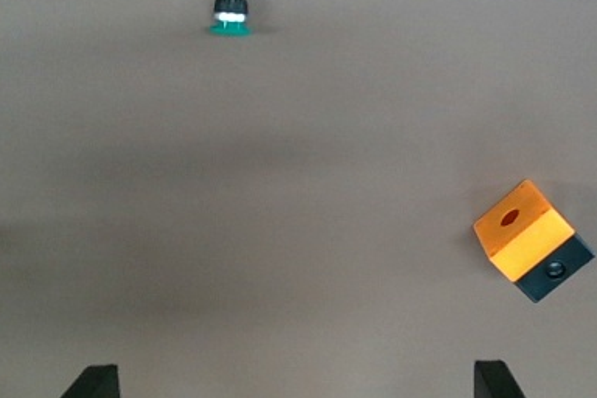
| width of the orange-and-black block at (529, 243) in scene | 9.3 cm |
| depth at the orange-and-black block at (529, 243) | 52.9 cm |
